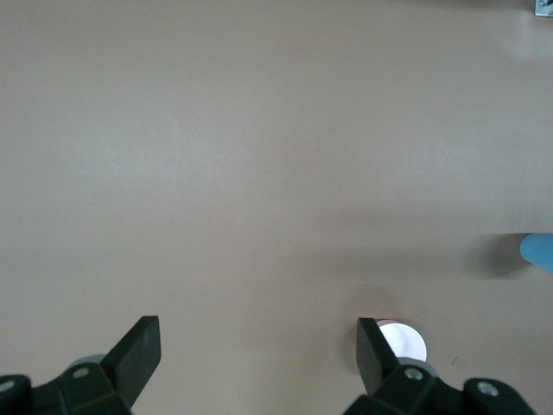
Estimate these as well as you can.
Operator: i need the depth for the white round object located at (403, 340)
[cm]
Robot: 61.6 centimeters
